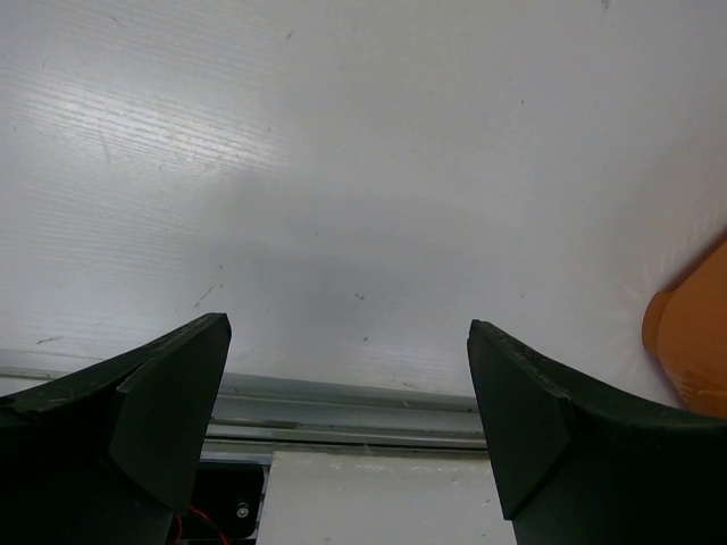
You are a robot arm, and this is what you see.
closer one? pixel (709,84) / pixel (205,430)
Pixel (205,430)
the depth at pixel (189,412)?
4.7 in
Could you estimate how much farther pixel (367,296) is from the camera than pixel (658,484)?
13.2 in
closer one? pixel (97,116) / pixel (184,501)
Pixel (184,501)
